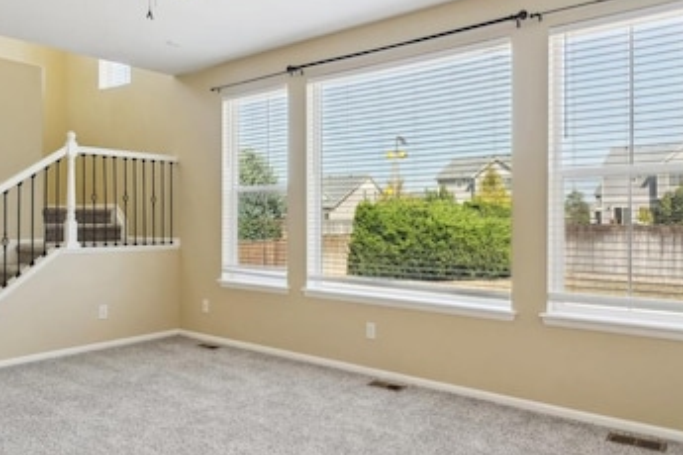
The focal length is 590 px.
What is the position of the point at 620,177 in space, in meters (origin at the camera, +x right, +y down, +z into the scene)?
(1.58, -0.28, 3.30)

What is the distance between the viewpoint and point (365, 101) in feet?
15.1

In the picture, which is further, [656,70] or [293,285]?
[293,285]

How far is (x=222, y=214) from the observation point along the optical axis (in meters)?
5.71

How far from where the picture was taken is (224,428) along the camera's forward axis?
11.1 ft

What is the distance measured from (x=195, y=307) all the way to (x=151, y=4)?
118 inches

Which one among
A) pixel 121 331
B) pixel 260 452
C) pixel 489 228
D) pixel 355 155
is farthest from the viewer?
pixel 121 331

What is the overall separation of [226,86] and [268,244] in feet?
5.13

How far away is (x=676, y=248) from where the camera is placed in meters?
3.13

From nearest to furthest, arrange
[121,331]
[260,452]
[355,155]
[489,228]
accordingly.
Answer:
[260,452] < [489,228] < [355,155] < [121,331]

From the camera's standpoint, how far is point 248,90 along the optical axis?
17.8 ft

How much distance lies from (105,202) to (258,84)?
109 inches

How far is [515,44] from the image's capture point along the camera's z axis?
146 inches

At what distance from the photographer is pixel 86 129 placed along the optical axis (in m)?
7.71

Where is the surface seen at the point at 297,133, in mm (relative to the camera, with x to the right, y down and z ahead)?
(-366, -794, 5022)

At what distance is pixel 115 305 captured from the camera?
5621 millimetres

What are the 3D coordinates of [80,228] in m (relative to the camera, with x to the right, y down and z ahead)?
(-2.69, 0.01, 6.16)

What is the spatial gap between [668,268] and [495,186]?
3.72ft

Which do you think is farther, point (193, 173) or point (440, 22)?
point (193, 173)

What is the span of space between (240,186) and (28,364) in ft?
7.59

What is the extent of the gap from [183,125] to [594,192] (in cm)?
423

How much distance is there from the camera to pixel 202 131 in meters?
5.91

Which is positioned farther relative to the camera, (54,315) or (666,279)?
(54,315)
